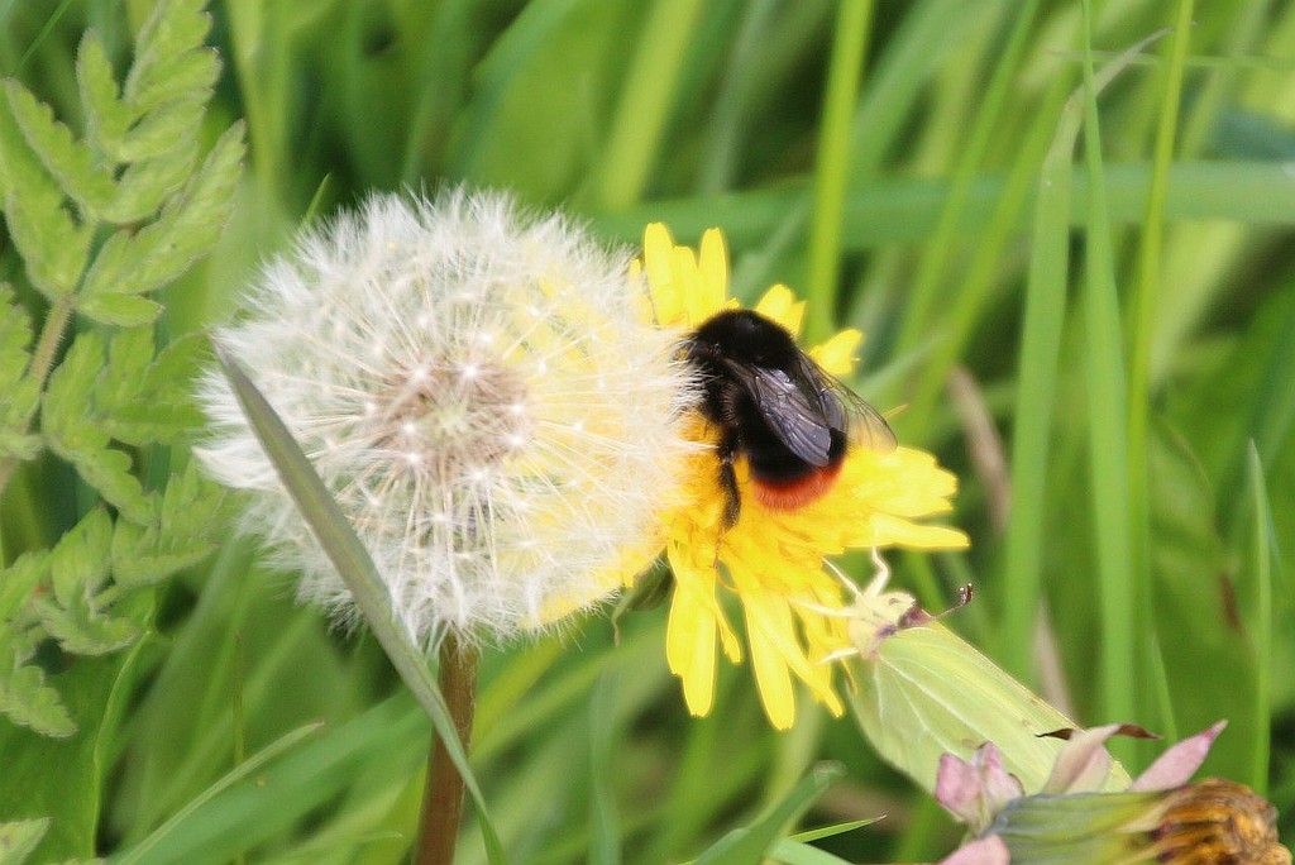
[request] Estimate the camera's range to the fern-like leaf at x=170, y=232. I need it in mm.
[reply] Estimated at 155 millimetres.
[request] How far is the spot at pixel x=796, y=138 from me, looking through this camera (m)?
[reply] Somewhere near 0.251 metres.
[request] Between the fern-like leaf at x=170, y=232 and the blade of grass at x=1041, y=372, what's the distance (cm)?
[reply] Estimated: 8.5 centimetres.
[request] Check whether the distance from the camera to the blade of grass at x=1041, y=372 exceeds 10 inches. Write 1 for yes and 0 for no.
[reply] 0
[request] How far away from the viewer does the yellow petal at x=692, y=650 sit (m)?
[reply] About 0.165 metres from the camera.
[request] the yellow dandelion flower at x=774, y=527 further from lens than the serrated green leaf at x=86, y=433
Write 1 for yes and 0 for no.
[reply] 1
